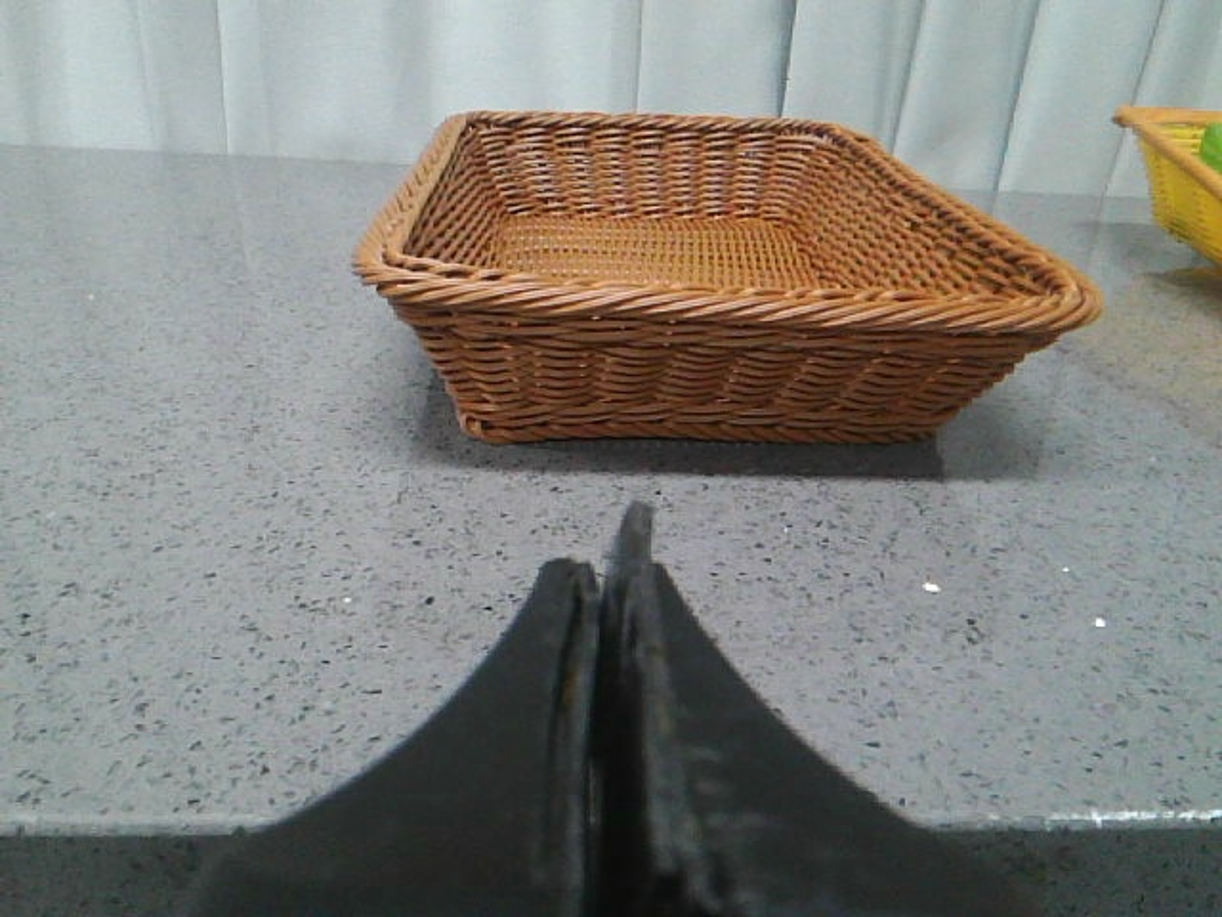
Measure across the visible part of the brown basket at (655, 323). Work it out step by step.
Actual size ≈ 23.2 cm
Opposite edges: (363, 277), (1083, 277)
Size in the image = 1083 - 363 = 720 px
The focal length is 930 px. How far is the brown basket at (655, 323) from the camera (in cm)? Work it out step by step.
Depth = focal length * actual size / size in the image = 930 * 23.2 / 720 = 30.0 cm
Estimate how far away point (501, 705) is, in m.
0.081
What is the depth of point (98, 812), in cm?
18.1
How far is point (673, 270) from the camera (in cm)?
48.4
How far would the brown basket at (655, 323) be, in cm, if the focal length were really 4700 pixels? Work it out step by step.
Depth = focal length * actual size / size in the image = 4700 * 23.2 / 720 = 151.4 cm
